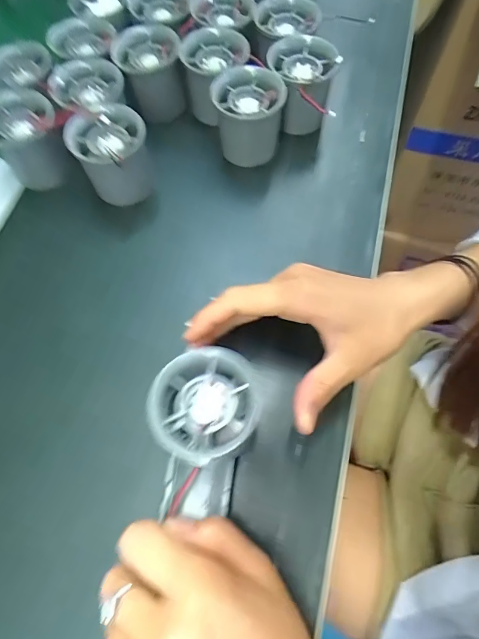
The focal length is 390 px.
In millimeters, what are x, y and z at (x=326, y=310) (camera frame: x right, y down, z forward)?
(47, -5, 210)

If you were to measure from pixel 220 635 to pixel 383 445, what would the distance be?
32.6 cm

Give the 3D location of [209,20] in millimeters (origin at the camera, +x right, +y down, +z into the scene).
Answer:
(-26, -260, 336)

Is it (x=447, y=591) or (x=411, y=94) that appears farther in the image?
(x=411, y=94)

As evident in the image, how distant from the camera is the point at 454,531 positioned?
0.316 metres

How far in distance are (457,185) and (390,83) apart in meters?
0.171

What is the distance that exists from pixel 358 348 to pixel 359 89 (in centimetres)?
40.6

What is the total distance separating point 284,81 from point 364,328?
0.210 meters

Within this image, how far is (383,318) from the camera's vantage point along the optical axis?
21.8 cm

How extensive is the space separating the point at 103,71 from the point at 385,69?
31.7 cm

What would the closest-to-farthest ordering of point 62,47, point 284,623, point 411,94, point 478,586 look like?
point 284,623
point 478,586
point 62,47
point 411,94

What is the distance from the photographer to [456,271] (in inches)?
10.39

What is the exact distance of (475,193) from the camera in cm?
54.7

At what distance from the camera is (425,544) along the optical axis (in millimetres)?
350

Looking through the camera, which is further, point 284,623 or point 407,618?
point 407,618

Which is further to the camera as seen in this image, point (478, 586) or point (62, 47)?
point (62, 47)

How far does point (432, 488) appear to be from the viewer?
0.363 m

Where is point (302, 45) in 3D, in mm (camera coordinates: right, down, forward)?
(51, -223, 316)

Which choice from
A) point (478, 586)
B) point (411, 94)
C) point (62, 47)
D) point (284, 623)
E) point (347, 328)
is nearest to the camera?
point (284, 623)

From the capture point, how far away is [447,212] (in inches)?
23.83

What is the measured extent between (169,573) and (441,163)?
56.0 cm

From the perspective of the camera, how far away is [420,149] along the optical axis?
50.7 centimetres

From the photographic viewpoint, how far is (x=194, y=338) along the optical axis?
0.736 feet
